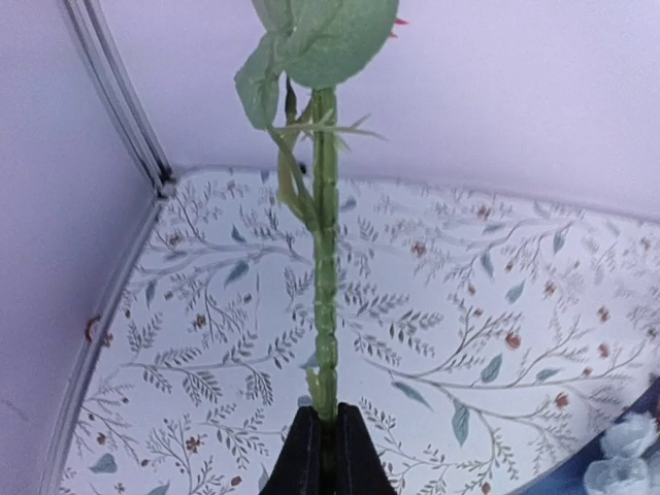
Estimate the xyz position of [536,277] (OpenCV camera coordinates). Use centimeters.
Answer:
(21.2, 3.5, 31.1)

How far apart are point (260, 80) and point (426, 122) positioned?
287mm

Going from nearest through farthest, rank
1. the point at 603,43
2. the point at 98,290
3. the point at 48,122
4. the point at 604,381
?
the point at 603,43 → the point at 604,381 → the point at 48,122 → the point at 98,290

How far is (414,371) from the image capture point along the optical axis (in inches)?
10.69

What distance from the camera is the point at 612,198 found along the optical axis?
0.353 meters

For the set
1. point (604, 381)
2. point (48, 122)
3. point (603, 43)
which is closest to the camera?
point (603, 43)

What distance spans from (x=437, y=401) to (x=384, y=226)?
18.0cm

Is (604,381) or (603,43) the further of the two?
(604,381)

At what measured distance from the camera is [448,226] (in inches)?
13.88

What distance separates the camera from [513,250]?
1.086 feet

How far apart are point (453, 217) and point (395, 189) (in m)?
0.072

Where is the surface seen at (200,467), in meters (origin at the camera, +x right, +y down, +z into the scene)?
(-0.102, 0.182, 0.232)

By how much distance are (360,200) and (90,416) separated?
0.357 meters

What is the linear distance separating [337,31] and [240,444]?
0.282 metres

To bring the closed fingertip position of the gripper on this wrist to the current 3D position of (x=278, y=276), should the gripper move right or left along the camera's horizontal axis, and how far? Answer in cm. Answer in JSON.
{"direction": "left", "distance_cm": 4.6}

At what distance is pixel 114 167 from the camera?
379mm

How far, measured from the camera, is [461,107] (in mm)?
314

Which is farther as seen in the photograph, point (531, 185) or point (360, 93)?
point (531, 185)

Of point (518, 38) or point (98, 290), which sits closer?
point (518, 38)

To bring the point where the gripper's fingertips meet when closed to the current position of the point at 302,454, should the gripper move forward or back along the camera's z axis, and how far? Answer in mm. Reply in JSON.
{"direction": "back", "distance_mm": 27}

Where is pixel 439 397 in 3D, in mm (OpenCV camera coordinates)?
(92, 126, 257)

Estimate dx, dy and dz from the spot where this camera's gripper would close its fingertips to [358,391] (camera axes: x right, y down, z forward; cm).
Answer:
(2.5, 6.8, 17.3)

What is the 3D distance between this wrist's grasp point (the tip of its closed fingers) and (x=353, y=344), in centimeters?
20.0

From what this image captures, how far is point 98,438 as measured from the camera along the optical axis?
0.241m

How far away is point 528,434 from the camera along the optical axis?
0.229 meters

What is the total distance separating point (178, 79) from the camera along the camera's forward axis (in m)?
0.337

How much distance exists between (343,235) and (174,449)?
257 millimetres
